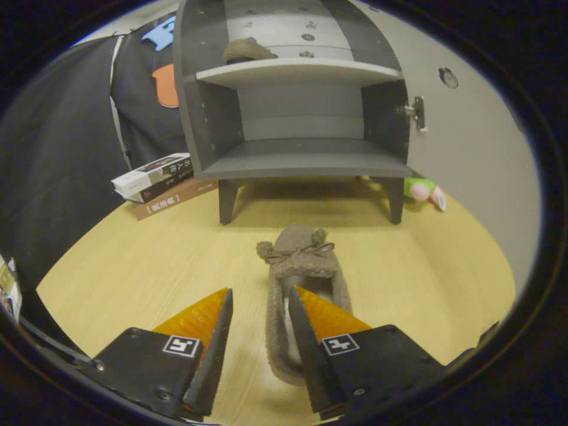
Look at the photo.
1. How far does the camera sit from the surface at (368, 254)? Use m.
0.260 metres from the camera.
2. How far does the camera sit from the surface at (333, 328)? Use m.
0.087 metres from the camera.
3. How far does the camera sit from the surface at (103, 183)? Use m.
0.590 metres from the camera.
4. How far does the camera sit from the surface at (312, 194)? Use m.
0.428 metres from the camera.
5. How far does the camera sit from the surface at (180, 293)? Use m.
0.206 metres from the camera.
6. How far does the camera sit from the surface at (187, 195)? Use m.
0.430 metres from the camera.
